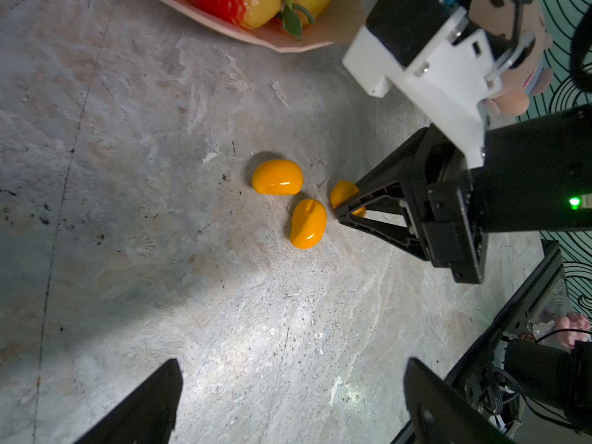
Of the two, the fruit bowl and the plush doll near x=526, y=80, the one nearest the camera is the fruit bowl.
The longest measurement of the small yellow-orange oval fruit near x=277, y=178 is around 1.4 inches.
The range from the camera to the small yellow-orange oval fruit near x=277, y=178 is 7.0 inches.
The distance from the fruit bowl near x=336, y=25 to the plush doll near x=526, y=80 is 9.8 inches.
